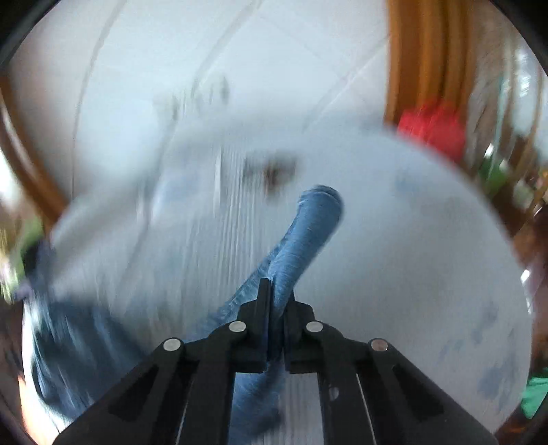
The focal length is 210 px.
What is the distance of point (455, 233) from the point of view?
10.96 inches

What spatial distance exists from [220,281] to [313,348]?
0.252m

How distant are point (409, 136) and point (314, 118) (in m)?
0.350

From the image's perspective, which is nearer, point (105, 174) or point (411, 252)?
point (411, 252)

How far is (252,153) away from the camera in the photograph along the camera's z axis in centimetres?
50.9

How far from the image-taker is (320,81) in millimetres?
575

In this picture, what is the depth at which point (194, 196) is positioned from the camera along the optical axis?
43.4cm

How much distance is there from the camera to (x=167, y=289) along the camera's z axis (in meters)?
0.305

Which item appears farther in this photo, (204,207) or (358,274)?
(204,207)

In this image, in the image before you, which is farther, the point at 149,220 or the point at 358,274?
the point at 149,220

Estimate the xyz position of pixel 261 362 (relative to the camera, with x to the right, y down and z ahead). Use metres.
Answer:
(-0.005, 0.047, 0.067)

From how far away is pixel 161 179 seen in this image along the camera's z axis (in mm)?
510

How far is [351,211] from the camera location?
0.346m

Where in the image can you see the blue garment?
(308, 233)

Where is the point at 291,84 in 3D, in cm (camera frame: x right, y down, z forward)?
(5.8, -49.9, 58.1)

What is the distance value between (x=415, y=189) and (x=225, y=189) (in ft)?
1.314

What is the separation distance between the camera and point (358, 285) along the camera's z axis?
0.869 ft

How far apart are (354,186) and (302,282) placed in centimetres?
22.0

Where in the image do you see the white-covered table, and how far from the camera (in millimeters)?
(411, 274), 258 millimeters
